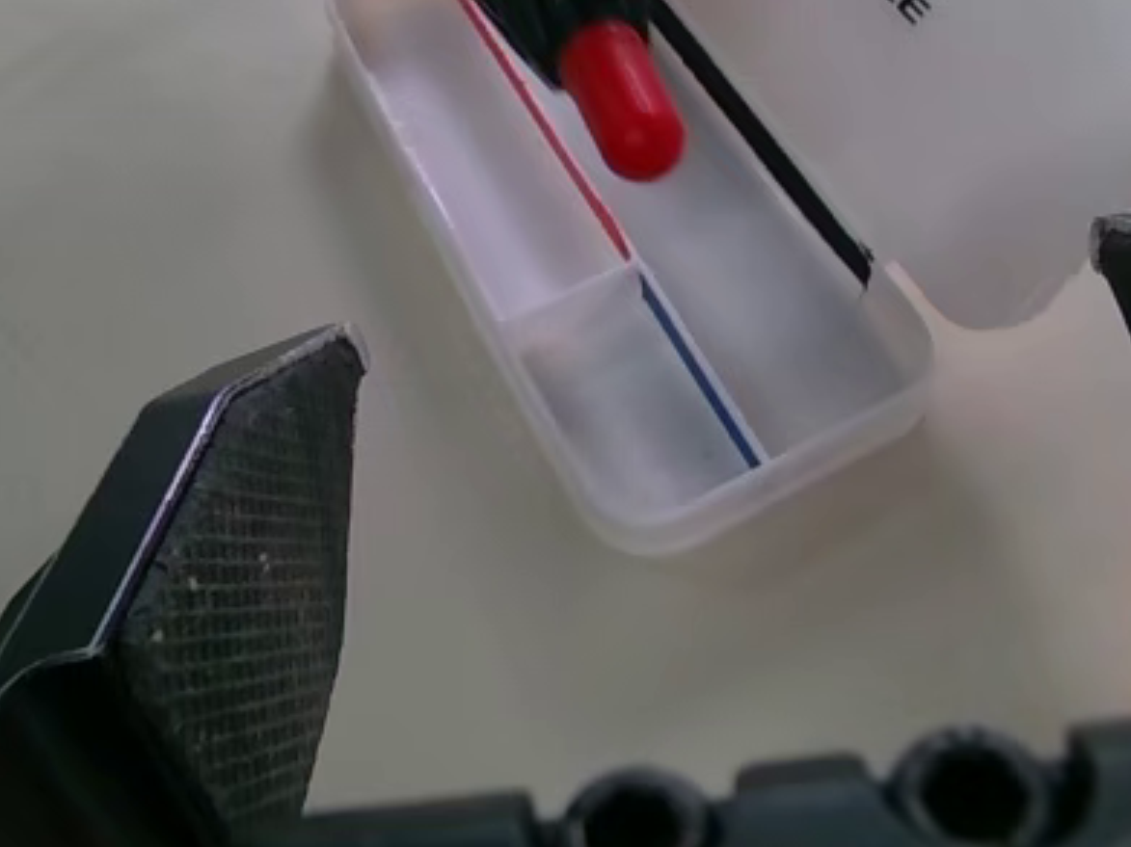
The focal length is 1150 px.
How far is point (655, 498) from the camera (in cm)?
25.2
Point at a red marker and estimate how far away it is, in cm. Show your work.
Pixel: (605, 65)
Edge pixels: (585, 27), (659, 174)
Size in pixels = sqrt((659 - 585)^2 + (174 - 27)^2) = 165 px
Real size: about 3.2 cm
Distance = focal length * real size / size in pixels = 1150 * 3.2 / 165 = 22.3 cm
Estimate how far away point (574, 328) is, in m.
0.276
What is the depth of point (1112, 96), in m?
0.223
